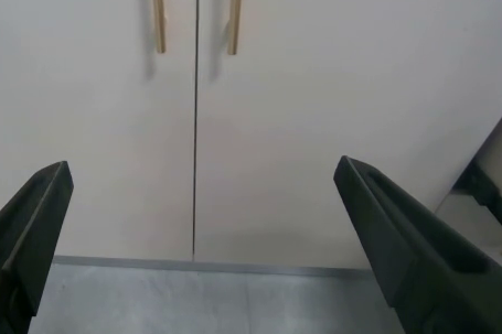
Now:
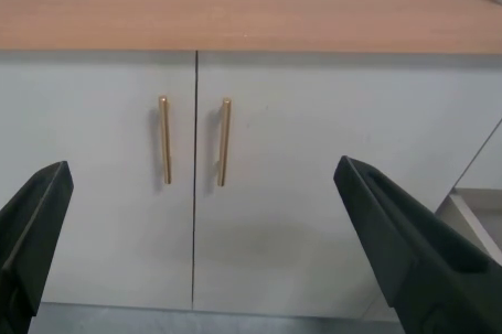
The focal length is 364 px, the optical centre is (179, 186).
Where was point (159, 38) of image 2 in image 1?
out of view
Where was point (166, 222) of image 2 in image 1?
[159, 125]
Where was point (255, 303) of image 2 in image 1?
[268, 250]
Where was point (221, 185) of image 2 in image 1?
[232, 54]
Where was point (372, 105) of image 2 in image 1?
out of view
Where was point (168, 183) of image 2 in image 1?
[161, 55]
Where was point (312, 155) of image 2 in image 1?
[353, 9]
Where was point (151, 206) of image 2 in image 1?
[141, 100]
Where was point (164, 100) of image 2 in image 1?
out of view
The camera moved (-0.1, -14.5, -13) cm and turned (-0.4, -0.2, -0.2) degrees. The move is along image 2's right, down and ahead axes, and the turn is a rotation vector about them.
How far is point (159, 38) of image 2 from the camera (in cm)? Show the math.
Same point in image 1: out of view, so can't triangulate
Depth by eye ~ 38.9 cm
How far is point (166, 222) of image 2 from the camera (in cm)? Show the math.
Same point in image 1: (159, 125)
Lens distortion: small
With the camera's turn undone = (159, 125) rotated by (0.4, 0.2, 0.2) degrees = (160, 122)
Shift in y = 122 - 222 = -100 px
Pixels from centre = 122 - 186 = -64 px
Depth = (focal length * move down - pixels from centre * move ahead) / shift = (364 * (-14.5) - (-64) * (-13)) / (-100) = (-5278 - 832) / (-100) = -6110 / (-100) = 61.1 cm
